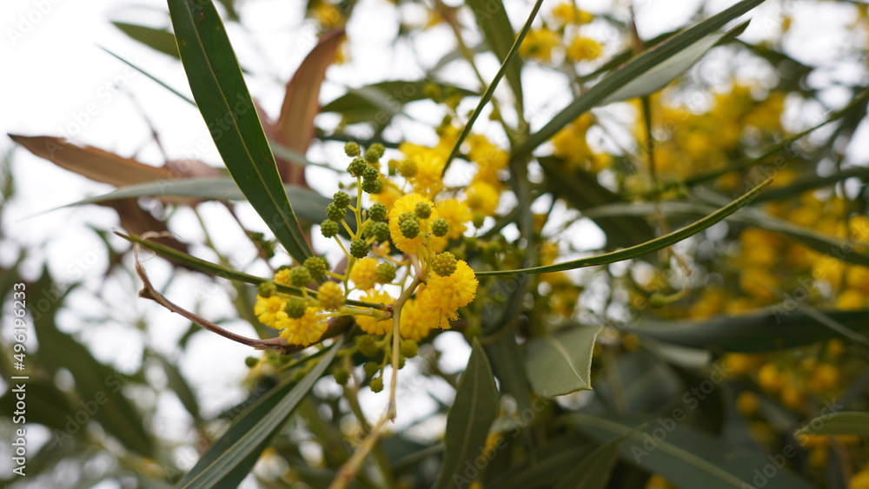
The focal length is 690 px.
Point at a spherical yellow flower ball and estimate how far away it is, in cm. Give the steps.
Position in the image: (397, 232)
Edges: (405, 252), (414, 194)
Apparent span = sqrt((414 - 405)^2 + (252 - 194)^2) = 59 px
True span: about 1.3 cm
Depth = focal length * true span / apparent span = 690 * 1.3 / 59 = 15.2 cm
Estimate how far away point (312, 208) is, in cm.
18.9
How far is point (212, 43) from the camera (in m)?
0.154
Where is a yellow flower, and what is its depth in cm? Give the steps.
Position in the image: (448, 294)
Edges: (431, 314), (470, 267)
Apparent span = sqrt((470 - 431)^2 + (314 - 267)^2) = 61 px
True span: about 1.3 cm
Depth = focal length * true span / apparent span = 690 * 1.3 / 61 = 14.7 cm
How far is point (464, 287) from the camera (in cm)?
14.7
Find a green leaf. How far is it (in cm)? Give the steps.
Position in the image: (648, 244)
Edges: (479, 275), (771, 181)
Apparent span = sqrt((771 - 479)^2 + (275 - 181)^2) = 307 px
True span: about 6.1 cm
Depth = focal length * true span / apparent span = 690 * 6.1 / 307 = 13.7 cm
